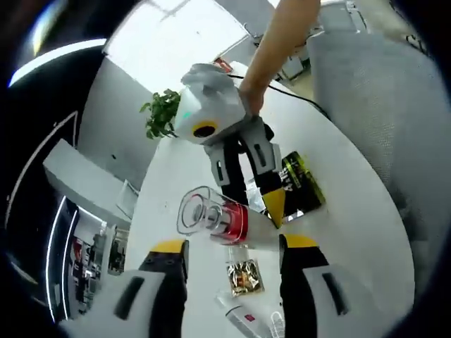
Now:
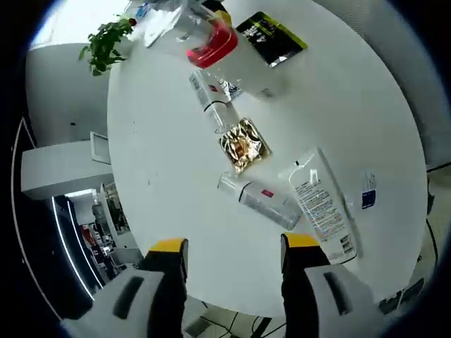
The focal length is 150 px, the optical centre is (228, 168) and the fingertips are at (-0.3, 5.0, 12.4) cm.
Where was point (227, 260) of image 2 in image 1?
out of view
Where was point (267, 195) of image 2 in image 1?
[248, 319]
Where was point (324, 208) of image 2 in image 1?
out of view
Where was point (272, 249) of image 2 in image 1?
out of view
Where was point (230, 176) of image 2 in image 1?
[226, 296]
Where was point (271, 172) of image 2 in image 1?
[258, 305]
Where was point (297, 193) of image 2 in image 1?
[273, 324]
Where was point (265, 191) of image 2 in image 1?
[248, 316]
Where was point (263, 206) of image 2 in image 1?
[242, 326]
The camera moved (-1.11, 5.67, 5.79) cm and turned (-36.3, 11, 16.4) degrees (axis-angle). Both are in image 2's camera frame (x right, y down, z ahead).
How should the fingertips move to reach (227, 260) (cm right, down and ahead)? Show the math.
In image 1: out of view, so can't triangulate
Depth ≈ 27.4 cm
Right of the camera ≈ -0.2 cm
Down from the camera ≈ 19.3 cm
Offset = (right, down, depth) - fingertips = (-0.2, 19.3, 27.4) - (-0.3, 5.0, 12.4) = (0.1, 14.3, 15.0) cm
Is that point where the fingertips would close? no
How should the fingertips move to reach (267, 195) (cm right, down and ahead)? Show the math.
In image 1: (248, 319)
Lens distortion: too large to triangulate
Depth ≈ 18.5 cm
Right of the camera ≈ 5.0 cm
Down from the camera ≈ 3.4 cm
Offset = (right, down, depth) - fingertips = (5.0, 3.4, 18.5) - (-0.3, 5.0, 12.4) = (5.3, -1.6, 6.1) cm
Is that point where the fingertips would close? no
